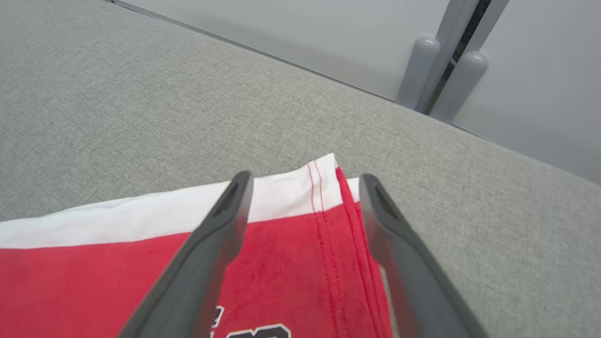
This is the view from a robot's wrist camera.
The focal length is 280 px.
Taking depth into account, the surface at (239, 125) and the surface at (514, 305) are 20.2 cm apart.
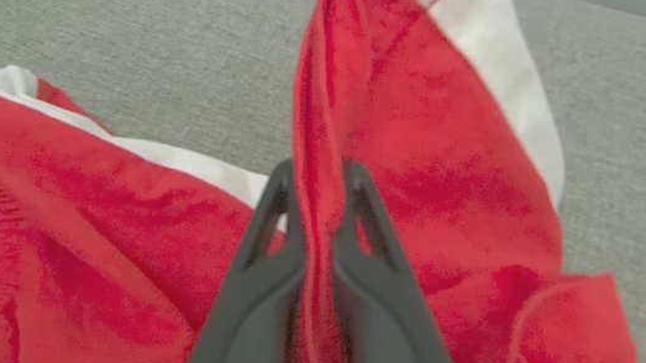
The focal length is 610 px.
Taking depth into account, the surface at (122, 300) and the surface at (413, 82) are 8.6 cm apart.
